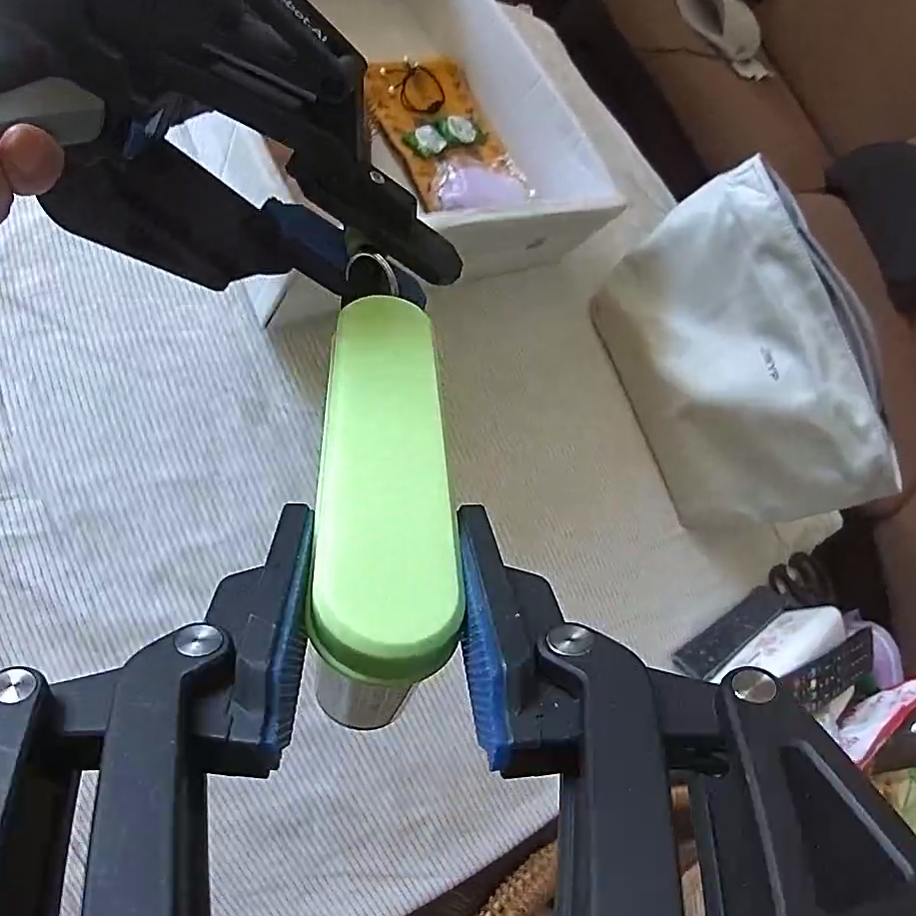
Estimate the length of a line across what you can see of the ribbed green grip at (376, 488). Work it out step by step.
True span ~ 2.5 cm
Endpoints: (319, 485), (450, 494)
Apparent span = sqrt((450 - 319)**2 + (494 - 485)**2) = 131 px
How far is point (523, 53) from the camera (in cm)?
53.4
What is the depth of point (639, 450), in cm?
53.8
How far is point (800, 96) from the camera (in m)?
1.238
